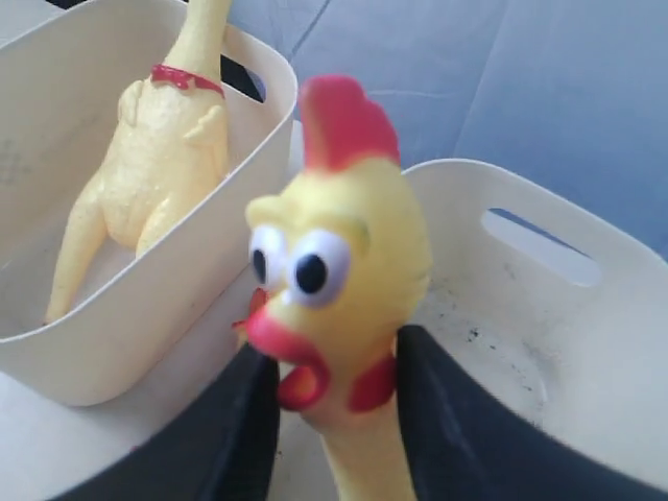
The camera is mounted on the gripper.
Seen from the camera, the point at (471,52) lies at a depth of fifty-one centimetres.
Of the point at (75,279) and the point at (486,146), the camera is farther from the point at (486,146).
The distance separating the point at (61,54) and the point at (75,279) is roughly sixteen centimetres.
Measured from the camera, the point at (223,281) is thirty-eight centimetres away.
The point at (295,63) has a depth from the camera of sixty-eight centimetres.
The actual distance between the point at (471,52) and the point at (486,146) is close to eleven centimetres.
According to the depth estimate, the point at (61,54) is thirty-six centimetres from the camera.
